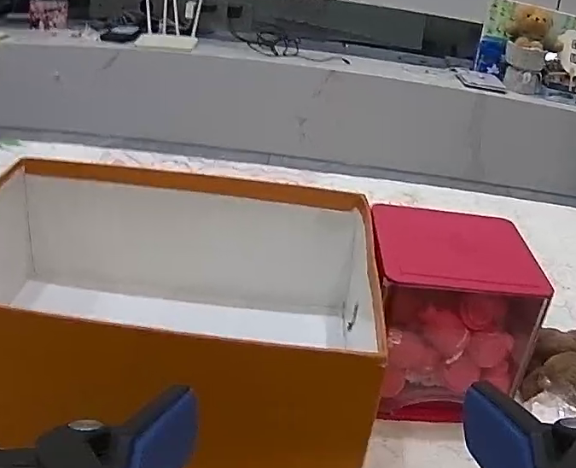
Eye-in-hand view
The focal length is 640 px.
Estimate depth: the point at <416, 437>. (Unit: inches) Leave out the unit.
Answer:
16.4
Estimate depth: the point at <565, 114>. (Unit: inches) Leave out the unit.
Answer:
72.2
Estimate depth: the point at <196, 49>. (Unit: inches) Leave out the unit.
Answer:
74.5
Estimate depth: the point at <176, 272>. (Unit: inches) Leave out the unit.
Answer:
20.7
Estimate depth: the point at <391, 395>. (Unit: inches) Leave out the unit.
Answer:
16.7
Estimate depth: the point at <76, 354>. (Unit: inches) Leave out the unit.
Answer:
12.6
